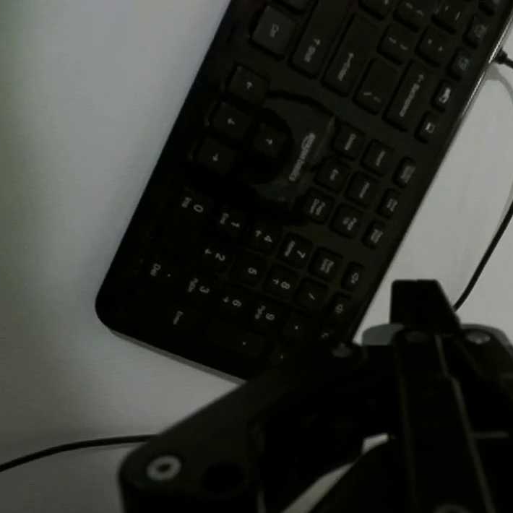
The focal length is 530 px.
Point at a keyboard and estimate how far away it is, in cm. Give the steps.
Location: (336, 84)
Opposite edges: (184, 104), (416, 211)
Size in the image = √((416 - 184)² + (211 - 104)²) = 255 px
True size ≈ 13.6 cm
Distance = focal length · true size / size in the image = 530 · 13.6 / 255 = 28.3 cm
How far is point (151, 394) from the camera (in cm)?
30.2
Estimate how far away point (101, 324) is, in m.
0.28
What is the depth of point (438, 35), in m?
0.28
